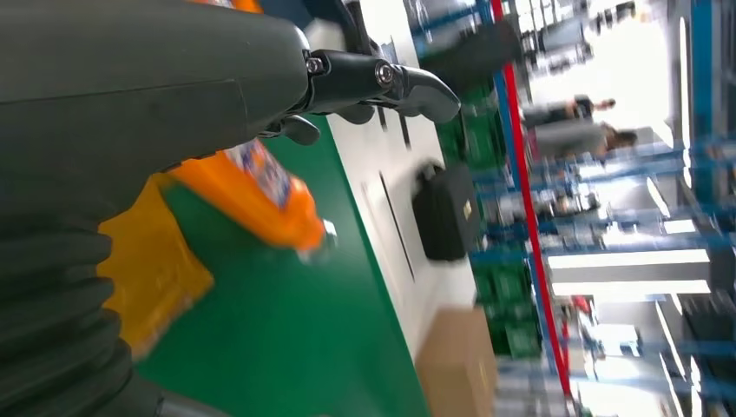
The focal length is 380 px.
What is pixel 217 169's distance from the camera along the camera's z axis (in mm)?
340
